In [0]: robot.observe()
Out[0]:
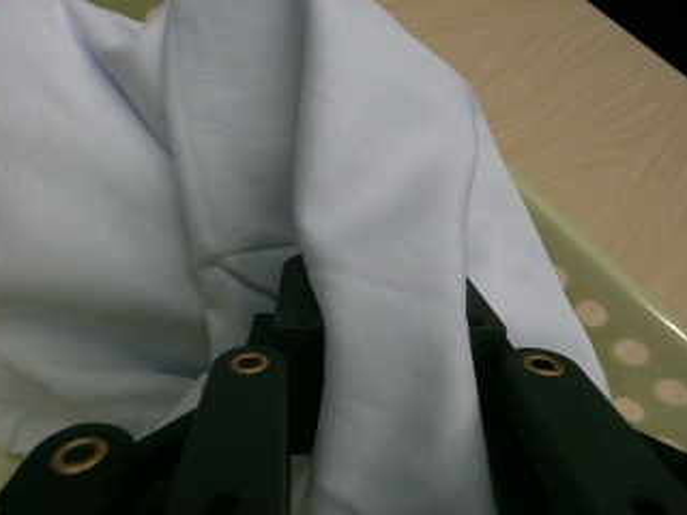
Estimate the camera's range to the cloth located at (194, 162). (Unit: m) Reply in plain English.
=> Roughly 0.107 m.
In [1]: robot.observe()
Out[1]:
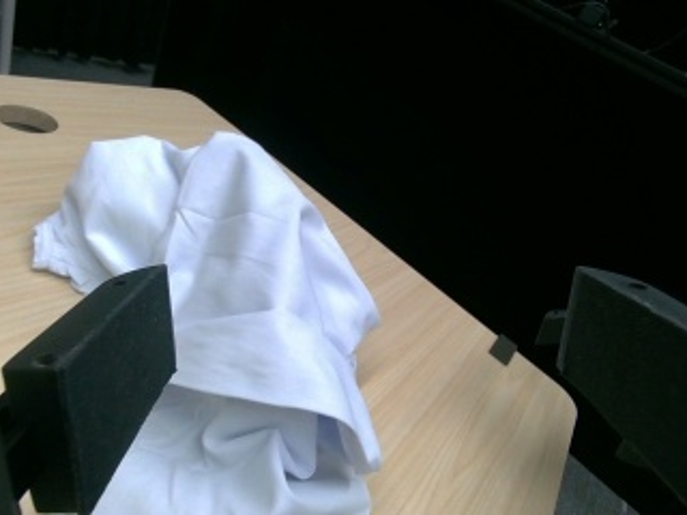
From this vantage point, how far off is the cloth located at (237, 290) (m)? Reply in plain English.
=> Estimated at 0.235 m.
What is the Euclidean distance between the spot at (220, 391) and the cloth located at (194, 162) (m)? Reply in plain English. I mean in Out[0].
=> Looks like 0.061 m.
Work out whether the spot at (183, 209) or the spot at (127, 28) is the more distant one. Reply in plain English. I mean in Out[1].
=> That would be the spot at (127, 28).
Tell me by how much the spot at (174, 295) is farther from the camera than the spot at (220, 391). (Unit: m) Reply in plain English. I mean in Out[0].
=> About 0.052 m.
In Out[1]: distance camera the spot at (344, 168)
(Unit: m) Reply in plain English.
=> I'd say 1.353 m.
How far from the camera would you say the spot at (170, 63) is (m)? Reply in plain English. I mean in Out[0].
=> 0.109 m, roughly.
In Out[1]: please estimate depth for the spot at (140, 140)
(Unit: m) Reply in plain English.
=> Roughly 0.316 m.
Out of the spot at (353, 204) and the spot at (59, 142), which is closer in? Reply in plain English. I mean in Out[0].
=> The spot at (353, 204) sits closer.
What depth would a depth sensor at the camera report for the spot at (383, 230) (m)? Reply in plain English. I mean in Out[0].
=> Around 0.085 m.
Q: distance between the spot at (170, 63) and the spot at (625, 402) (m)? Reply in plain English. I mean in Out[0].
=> 0.159 m
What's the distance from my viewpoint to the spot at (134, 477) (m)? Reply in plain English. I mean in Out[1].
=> The depth is 0.211 m.
